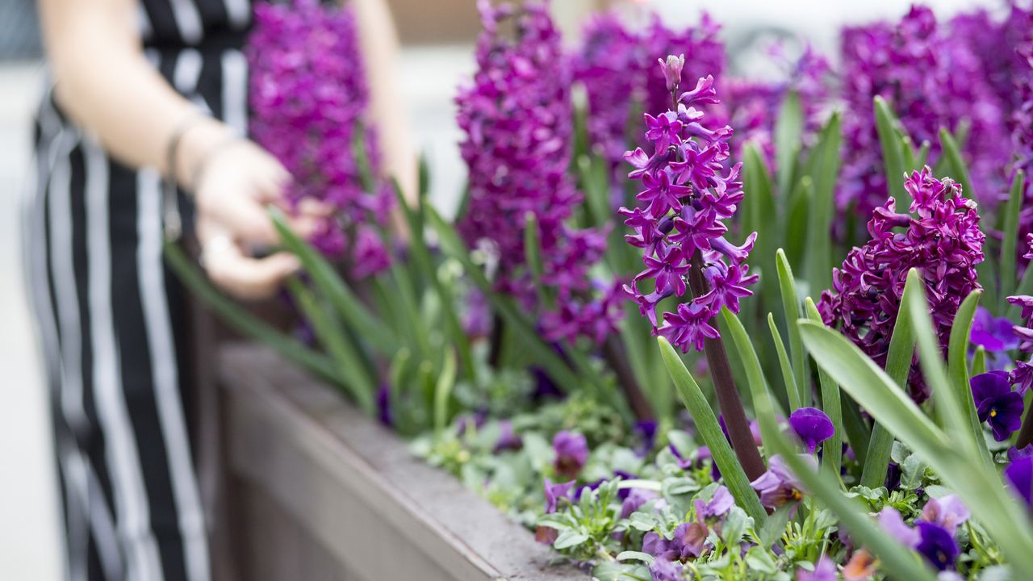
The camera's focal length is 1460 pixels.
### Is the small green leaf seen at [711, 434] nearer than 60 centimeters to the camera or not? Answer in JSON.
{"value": false}

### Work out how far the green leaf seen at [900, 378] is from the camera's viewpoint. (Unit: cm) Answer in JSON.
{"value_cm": 81.0}

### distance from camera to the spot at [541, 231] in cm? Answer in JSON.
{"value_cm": 105.9}

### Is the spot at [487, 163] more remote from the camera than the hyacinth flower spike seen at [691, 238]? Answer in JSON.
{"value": true}

